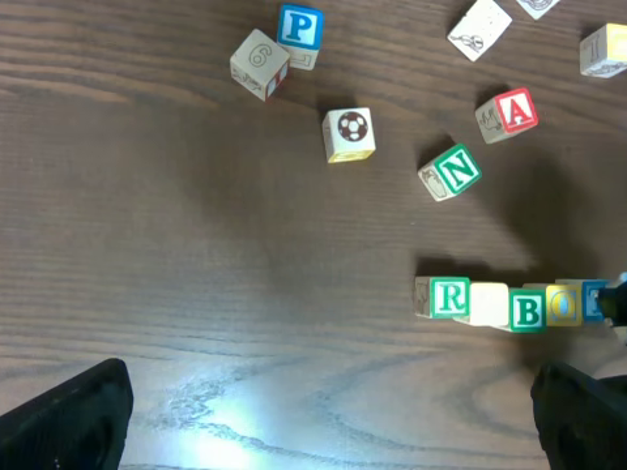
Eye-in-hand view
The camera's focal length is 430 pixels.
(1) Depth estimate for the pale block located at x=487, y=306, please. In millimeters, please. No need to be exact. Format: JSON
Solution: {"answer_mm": 296}
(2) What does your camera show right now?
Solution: I see small cubes with coloured letters and pictures scattered on a brown wood-grain surface, some of them lined up in a row at the right, with dark gripper fingers at the lower corners.
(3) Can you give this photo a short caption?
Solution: Toy letter and picture blocks on a dark wooden table.
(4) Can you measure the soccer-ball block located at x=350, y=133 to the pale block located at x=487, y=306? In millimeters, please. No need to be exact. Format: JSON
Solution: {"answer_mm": 155}
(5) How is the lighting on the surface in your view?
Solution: There is a bright patch of glare near the bottom of the view, and soft shadows fall across the rest of the surface.
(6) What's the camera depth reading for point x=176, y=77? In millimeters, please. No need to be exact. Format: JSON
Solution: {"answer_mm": 313}
